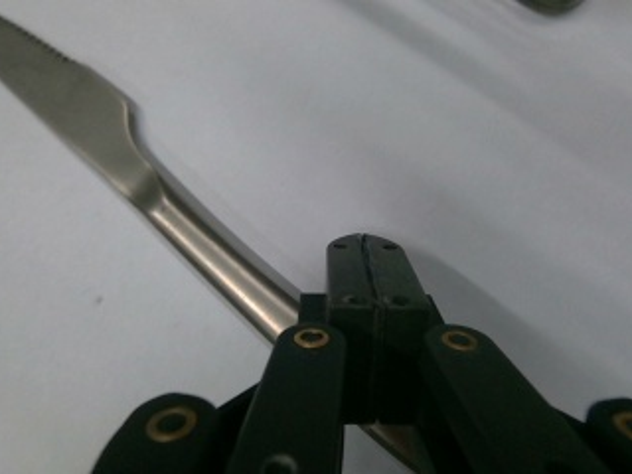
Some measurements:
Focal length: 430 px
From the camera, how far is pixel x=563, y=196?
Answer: About 11.0 cm from the camera.
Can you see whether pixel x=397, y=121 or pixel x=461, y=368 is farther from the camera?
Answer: Pixel x=397, y=121 is farther.
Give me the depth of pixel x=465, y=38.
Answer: About 12.3 cm from the camera.
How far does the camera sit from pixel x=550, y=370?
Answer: About 10.2 cm from the camera.
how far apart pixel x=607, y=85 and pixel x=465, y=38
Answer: approx 4.0 cm
